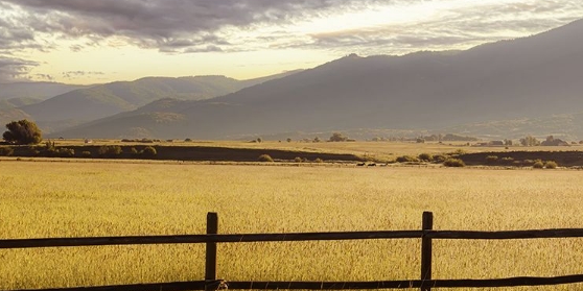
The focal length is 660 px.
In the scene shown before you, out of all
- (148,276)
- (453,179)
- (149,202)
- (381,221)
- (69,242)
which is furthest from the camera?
(453,179)

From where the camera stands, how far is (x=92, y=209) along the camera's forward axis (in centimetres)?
2529

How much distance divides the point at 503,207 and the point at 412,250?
15507 mm

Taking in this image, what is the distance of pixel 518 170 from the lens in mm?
78467

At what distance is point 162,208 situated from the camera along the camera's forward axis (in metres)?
25.9

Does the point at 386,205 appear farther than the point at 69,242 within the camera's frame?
Yes

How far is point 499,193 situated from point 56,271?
31.4 meters

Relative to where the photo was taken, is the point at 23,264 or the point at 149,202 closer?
the point at 23,264

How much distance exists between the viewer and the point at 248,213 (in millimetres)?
23951

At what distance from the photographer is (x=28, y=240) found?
830cm

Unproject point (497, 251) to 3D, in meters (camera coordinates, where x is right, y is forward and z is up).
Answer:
(4.83, 15.79, -2.50)

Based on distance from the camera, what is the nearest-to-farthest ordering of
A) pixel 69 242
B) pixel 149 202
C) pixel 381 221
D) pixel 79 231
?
1. pixel 69 242
2. pixel 79 231
3. pixel 381 221
4. pixel 149 202

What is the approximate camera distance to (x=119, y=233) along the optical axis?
60.0 feet

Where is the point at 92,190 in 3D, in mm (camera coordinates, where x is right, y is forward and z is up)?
(-10962, 35968, -2474)

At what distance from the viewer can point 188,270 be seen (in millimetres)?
12397

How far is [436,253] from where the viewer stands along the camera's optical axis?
1513cm

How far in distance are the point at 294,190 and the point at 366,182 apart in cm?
1203

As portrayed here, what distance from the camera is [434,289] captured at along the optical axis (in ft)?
37.9

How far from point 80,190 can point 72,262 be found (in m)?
23.9

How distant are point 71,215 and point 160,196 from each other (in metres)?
9.70

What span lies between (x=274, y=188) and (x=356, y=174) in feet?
74.4

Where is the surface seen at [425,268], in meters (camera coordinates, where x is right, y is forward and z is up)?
(2.03, 10.15, -1.87)

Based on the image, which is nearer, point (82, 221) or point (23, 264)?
point (23, 264)
